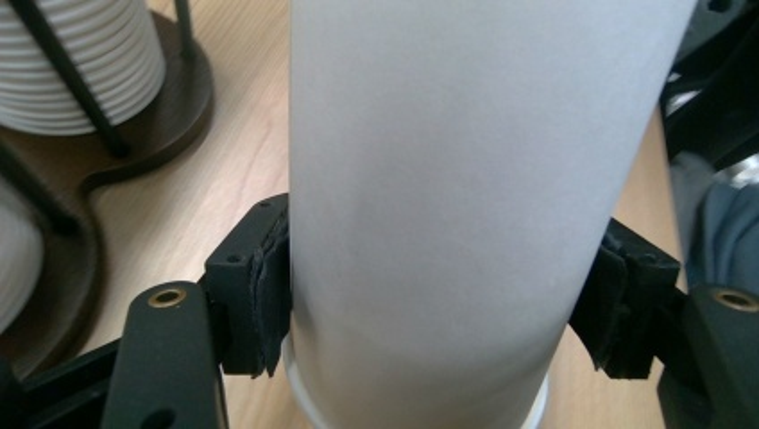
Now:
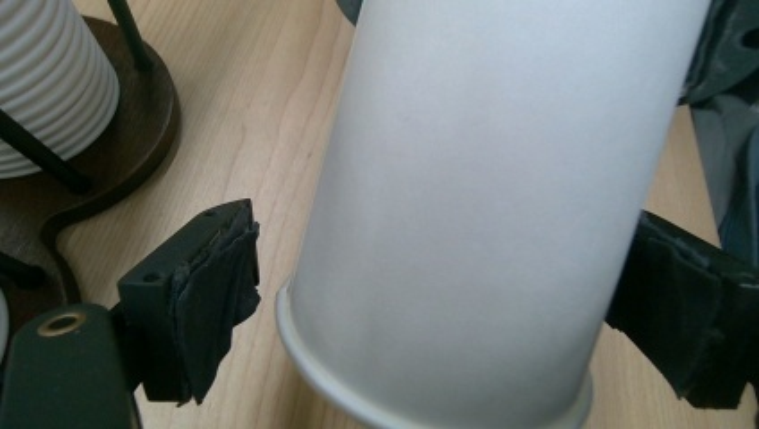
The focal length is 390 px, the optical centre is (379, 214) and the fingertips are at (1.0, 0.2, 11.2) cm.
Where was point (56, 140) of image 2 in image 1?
[107, 106]
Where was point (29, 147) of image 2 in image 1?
[90, 108]
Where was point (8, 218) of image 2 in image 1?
[51, 171]
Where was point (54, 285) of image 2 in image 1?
[84, 235]
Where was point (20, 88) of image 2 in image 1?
[91, 55]
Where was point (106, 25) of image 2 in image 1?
[163, 19]
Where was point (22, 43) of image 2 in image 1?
[99, 20]
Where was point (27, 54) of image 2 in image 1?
[102, 29]
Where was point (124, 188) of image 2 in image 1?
[157, 159]
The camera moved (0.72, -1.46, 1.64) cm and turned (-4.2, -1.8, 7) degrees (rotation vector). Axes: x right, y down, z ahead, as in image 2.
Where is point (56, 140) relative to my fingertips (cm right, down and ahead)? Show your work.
Match in image 1: (107, 106)
Lens distortion: small
Without the rotation = (107, 106) rotated by (4.2, 1.8, -7) degrees = (107, 111)
Shift in x = 107 − 56 = 51 px
Pixels from centre = 107 − 379 = -272 px
Depth = (focal length × move right − pixels from centre × move ahead) ÷ shift = (390 × 0.72 − (-272) × 1.64) ÷ 51 = (280.8 − (-446.08)) ÷ 51 = 726.88 ÷ 51 = 14.3 cm
Right of the camera ≈ -12.0 cm
Down from the camera ≈ -2.8 cm
From the fingertips = (right, down, depth) − fingertips = (-12.0, -2.8, 14.3) − (1.0, 0.2, 11.2) = (-13.0, -3.0, 3.1) cm
Between the fingers? no
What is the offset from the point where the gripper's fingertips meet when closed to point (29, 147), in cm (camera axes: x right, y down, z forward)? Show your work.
Match in image 1: (90, 108)
Lens distortion: small
Without the rotation = (90, 108) rotated by (4.2, 1.8, -7) degrees = (91, 115)
Shift in x = 91 − 29 = 62 px
Pixels from centre = 91 − 379 = -288 px
Depth = (focal length × move right − pixels from centre × move ahead) ÷ shift = (390 × 0.72 − (-288) × 1.64) ÷ 62 = (280.8 − (-472.32)) ÷ 62 = 753.12 ÷ 62 = 12.1 cm
Right of the camera = (x − centre x) × depth ÷ focal length = (29 − 379) × 12.1 ÷ 390 = -10.9 cm
Down from the camera = (y − centre y) × depth ÷ focal length = (147 − 214) × 12.1 ÷ 390 = -2.1 cm
From the fingertips = (right, down, depth) − fingertips = (-10.9, -2.1, 12.1) − (1.0, 0.2, 11.2) = (-11.9, -2.3, 0.9) cm
Between the fingers? no
